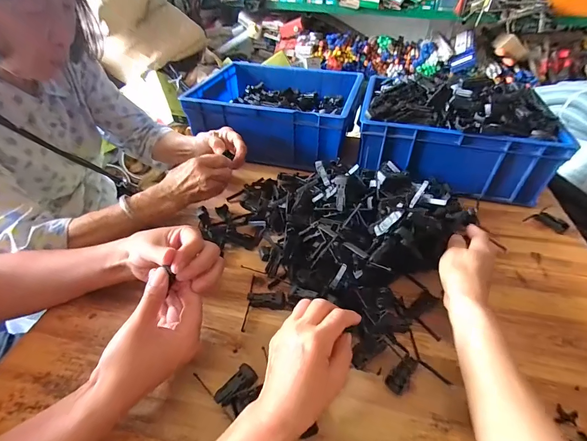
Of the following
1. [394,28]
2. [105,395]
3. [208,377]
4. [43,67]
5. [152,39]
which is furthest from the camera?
[394,28]

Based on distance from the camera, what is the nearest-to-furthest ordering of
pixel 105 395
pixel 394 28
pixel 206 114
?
pixel 105 395
pixel 206 114
pixel 394 28

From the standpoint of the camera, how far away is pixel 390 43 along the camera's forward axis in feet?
5.50

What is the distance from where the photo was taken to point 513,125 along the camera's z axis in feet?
1.73

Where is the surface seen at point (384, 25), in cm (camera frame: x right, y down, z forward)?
(51.4, -109.8, 177.3)

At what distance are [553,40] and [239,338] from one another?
2.17m

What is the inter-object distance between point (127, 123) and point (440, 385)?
73.3cm

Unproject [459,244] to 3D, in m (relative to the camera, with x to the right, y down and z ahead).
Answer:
(0.214, 0.031, 0.406)

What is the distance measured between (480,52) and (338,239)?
178.3cm

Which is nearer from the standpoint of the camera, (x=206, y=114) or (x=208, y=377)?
(x=208, y=377)

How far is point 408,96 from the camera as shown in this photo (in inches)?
22.63

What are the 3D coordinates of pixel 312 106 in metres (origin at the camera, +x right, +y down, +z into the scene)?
(0.046, -0.283, 0.781)

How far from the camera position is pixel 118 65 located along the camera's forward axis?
1500 millimetres

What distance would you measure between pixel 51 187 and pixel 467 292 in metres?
0.72

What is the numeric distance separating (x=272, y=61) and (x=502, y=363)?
1.57m

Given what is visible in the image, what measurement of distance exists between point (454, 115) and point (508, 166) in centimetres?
12.7

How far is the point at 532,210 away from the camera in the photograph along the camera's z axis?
557mm

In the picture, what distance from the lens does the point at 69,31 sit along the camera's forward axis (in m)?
0.49

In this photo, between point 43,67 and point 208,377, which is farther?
point 43,67

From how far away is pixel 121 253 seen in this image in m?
0.40

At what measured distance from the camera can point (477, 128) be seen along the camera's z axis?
50.2 cm

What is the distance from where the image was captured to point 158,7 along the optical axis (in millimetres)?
1484
